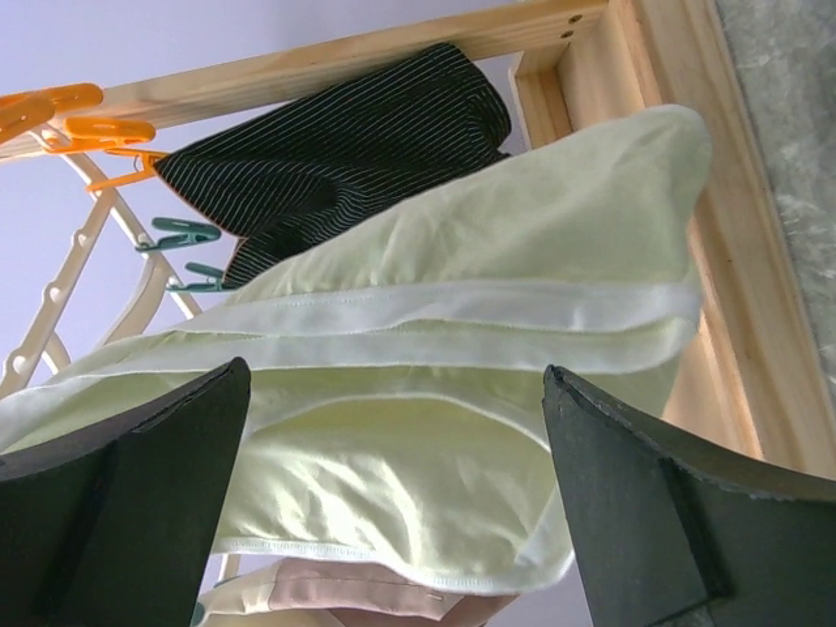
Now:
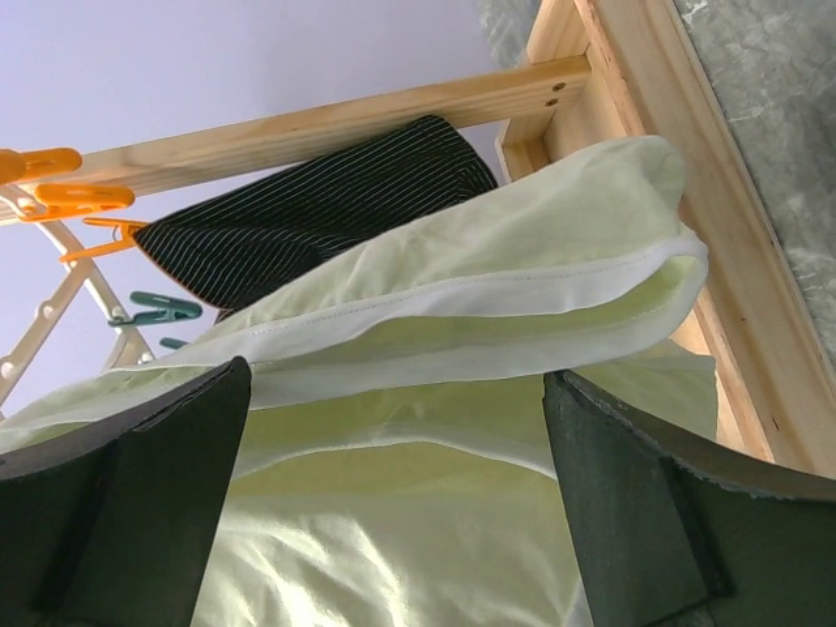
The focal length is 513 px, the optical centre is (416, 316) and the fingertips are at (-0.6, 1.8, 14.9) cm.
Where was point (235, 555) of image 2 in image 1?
[285, 469]
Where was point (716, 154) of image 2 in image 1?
[721, 101]
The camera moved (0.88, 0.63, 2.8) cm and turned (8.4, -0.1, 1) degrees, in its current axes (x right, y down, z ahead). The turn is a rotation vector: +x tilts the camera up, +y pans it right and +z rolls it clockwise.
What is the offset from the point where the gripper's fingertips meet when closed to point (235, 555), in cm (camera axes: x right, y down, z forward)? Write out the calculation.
In image 1: (285, 469)
Lens distortion: small
Corrected for the turn = (285, 469) rotated by (-8.4, 0.1, -1) degrees = (282, 558)
Shift in x = 282 - 235 = 47 px
Pixels from centre = 282 - 416 = -134 px
Depth = (focal length · move right - pixels from centre · move ahead) / shift = (513 · 0.88 - (-134) · 2.8) / 47 = (451.44 - (-375.2)) / 47 = 826.64 / 47 = 17.6 cm
Right of the camera = (x - centre x) · depth / focal length = (235 - 416) · 17.6 / 513 = -6.2 cm
Down from the camera = (y - centre y) · depth / focal length = (555 - 316) · 17.6 / 513 = 8.2 cm
From the fingertips = (right, down, depth) - fingertips = (-6.2, 8.2, 17.6) - (-0.6, 1.8, 14.9) = (-5.6, 6.4, 2.7) cm
Between the fingers? no
